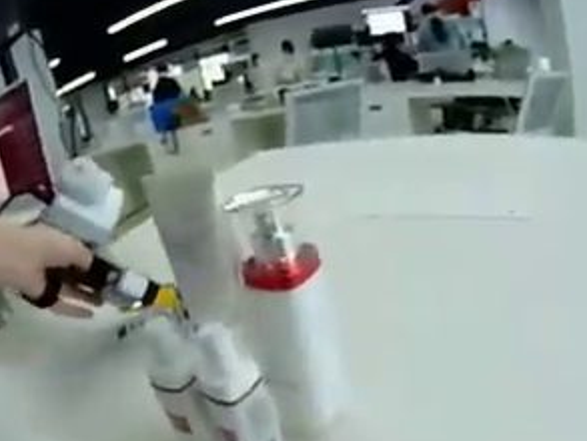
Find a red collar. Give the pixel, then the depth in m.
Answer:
[281, 271], 0.222 m

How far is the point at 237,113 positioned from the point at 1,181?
2246mm

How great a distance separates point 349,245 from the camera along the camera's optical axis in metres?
0.546

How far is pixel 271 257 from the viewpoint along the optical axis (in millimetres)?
225

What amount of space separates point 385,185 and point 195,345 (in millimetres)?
614

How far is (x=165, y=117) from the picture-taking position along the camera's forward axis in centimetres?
312.3

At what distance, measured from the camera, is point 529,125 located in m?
1.688

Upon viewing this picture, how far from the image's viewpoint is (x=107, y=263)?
0.378m

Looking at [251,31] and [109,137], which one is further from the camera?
[251,31]

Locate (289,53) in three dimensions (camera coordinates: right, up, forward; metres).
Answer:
(-0.008, 2.413, 5.734)

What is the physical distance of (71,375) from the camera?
1.258ft

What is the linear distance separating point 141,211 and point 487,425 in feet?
13.037

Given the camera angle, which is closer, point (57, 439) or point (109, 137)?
point (57, 439)

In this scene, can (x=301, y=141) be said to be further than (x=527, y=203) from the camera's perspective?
Yes

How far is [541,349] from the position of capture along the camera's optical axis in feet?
0.962

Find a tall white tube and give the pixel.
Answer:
(189, 231)

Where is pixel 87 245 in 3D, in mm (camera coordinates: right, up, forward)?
(-198, -18, 374)

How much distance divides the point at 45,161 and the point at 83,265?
0.431 meters

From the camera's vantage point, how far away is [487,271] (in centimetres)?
42.2
